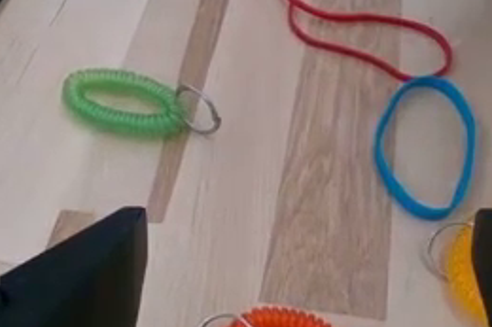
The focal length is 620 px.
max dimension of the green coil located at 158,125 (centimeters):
6
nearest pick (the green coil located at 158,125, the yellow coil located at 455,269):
yellow coil
